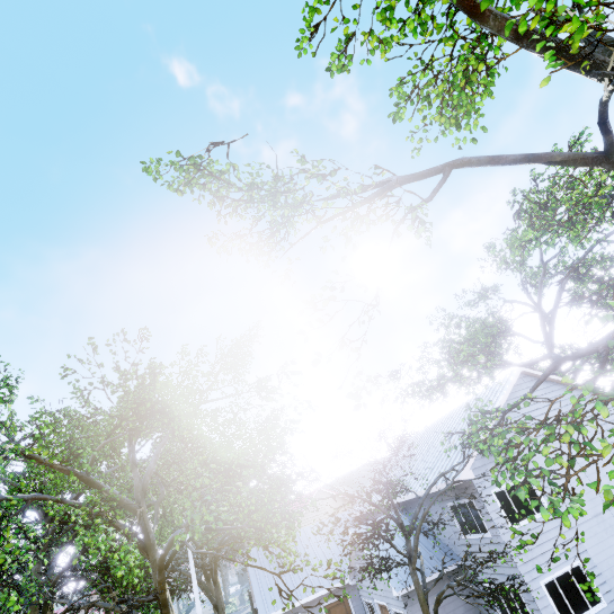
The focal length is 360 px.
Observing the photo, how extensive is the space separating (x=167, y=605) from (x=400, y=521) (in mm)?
7931

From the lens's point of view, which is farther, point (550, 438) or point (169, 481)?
point (169, 481)

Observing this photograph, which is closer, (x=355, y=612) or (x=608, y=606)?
(x=608, y=606)

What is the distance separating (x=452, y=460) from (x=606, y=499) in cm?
1371

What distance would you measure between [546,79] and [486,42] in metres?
2.82

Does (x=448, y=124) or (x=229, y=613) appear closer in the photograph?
(x=448, y=124)

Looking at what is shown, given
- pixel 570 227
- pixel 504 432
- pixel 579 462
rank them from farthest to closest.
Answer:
1. pixel 579 462
2. pixel 570 227
3. pixel 504 432

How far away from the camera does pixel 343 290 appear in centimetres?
605

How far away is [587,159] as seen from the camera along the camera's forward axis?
22.0ft

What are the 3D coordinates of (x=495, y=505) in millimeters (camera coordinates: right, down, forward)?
(7016, 7445, 13095)

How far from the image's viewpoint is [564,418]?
522 centimetres

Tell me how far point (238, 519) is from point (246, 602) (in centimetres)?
5548

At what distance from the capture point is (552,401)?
25.5 ft

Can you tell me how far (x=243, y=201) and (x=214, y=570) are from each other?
87.9 feet

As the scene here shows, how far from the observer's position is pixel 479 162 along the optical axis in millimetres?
7371

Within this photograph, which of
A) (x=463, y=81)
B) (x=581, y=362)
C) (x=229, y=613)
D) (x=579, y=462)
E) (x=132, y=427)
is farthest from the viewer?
(x=229, y=613)

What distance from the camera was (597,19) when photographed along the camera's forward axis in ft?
16.3

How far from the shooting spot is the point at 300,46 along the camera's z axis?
796 centimetres

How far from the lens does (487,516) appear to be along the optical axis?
42.7ft

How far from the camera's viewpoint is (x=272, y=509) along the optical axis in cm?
774

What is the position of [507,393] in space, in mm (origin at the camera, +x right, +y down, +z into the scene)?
(8811, 3875, 15706)

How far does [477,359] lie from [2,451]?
11.4 metres

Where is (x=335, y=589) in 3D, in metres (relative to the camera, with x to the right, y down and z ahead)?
(1.65, 16.67, 20.28)
